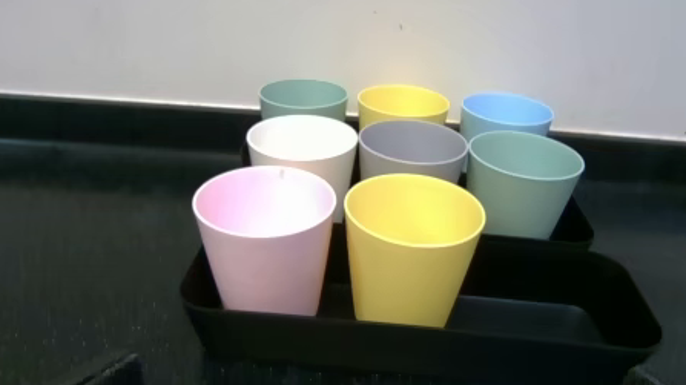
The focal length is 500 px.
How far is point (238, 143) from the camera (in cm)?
51.0
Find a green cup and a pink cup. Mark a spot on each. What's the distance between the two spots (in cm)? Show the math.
Green cup: pixel (534, 155), depth ≈ 36.4 cm
Pink cup: pixel (264, 204), depth ≈ 29.3 cm
Offset across the image ≈ 18.9 cm
Depth offset = 36.4 - 29.3 = 7.1 cm
Total distance = √(offset across the image² + depth offset²) = √(18.9² + 7.1²) = 20.2 cm
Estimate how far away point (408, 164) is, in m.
0.313
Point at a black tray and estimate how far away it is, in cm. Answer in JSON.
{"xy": [554, 327], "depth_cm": 32.7}
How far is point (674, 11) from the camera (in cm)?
41.9
